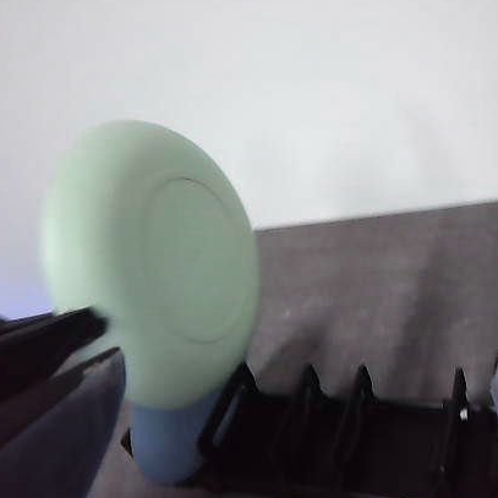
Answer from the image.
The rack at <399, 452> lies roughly 0.441 meters from the fingertips.
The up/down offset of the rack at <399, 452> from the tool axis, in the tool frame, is 0.298 meters down.
